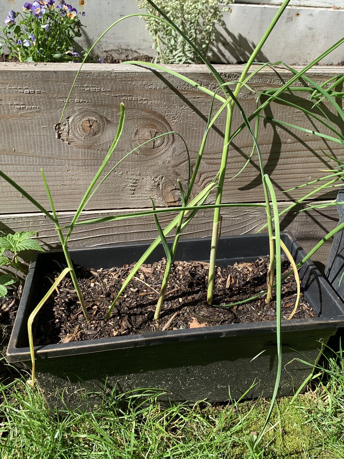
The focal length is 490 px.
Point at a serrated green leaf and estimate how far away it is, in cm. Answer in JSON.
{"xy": [29, 245], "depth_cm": 86.1}
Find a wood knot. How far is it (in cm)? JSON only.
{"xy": [85, 130], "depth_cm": 85.1}
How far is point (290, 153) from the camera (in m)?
0.926
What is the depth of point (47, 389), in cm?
78.9
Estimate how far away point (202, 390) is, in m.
0.848
